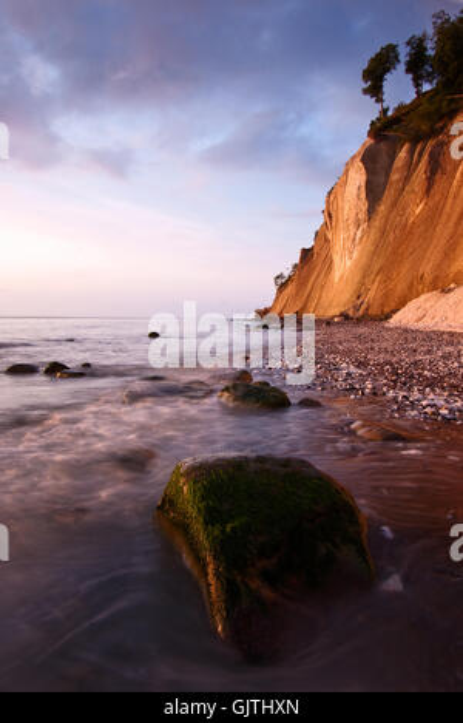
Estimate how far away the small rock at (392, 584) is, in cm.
240.6
